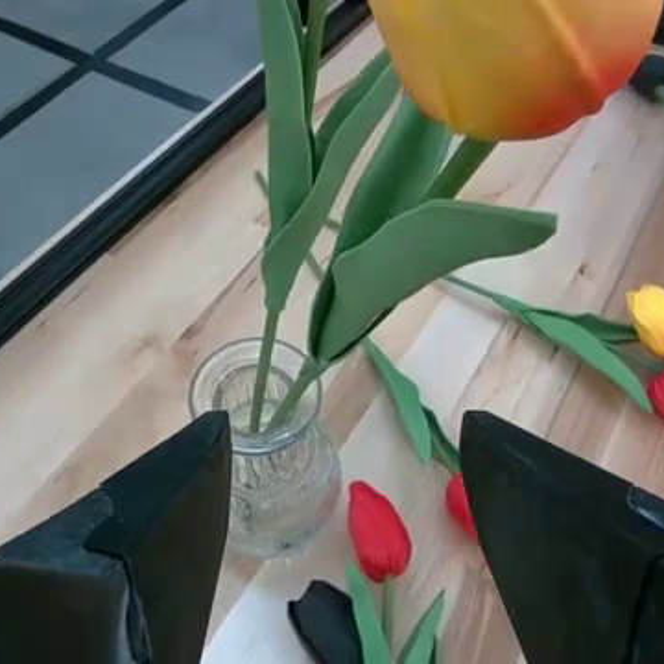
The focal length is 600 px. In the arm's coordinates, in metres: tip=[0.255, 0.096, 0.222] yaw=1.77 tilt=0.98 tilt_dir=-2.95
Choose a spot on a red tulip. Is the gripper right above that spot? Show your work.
Red tulip: pixel (382, 543)
Spot straight below the gripper: (309, 642)
Offset right in the picture ≈ 0.036 m
Offset up in the picture ≈ 0.043 m
Picture right, in the arm's axes = (cos(yaw), sin(yaw)) = (cos(1.77), sin(1.77)) = (-0.198, 0.980)
Picture up, in the arm's axes = (-sin(yaw), cos(yaw)) = (-0.980, -0.198)
Move = offset right * picture right + offset up * picture up = 0.036 * (-0.198, 0.980) + 0.043 * (-0.980, -0.198) = (-0.049, 0.027) m
Goal = tip + move = (0.255, 0.096) + (-0.049, 0.027) = (0.206, 0.123) m
Length of the move = sqrt((-0.049)^2 + 0.027^2) = 0.056 m
Lined up (within 0.02 m)? 0.056 >= 0.02, so no
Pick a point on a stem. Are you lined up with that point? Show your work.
Stem: pixel (272, 314)
Spot straight below the gripper: (309, 642)
Offset right in the picture ≈ -0.016 m
Offset up in the picture ≈ 0.086 m
Picture right, in the arm's axes = (cos(yaw), sin(yaw)) = (cos(1.77), sin(1.77)) = (-0.198, 0.980)
Picture up, in the arm's axes = (-sin(yaw), cos(yaw)) = (-0.980, -0.198)
Move = offset right * picture right + offset up * picture up = -0.016 * (-0.198, 0.980) + 0.086 * (-0.980, -0.198) = (-0.081, -0.033) m
Goal = tip + move = (0.255, 0.096) + (-0.081, -0.033) = (0.174, 0.063) m
Length of the move = sqrt((-0.081)^2 + (-0.033)^2) = 0.087 m
Lined up (within 0.02 m)? 0.087 >= 0.02, so no
